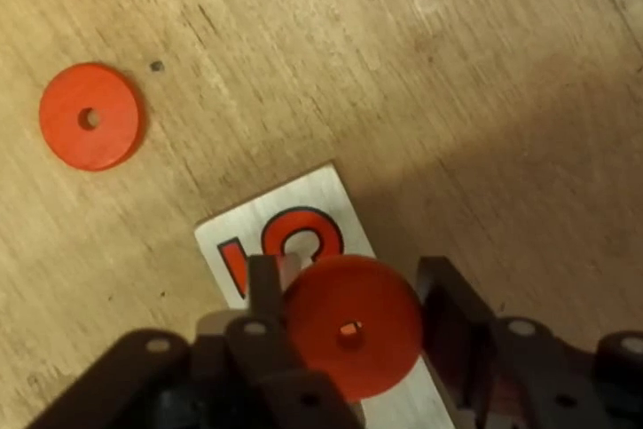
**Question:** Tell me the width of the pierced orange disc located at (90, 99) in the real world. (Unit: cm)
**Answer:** Roughly 3.6 centimeters

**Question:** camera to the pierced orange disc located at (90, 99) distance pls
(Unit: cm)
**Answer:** Roughly 22.3 centimeters

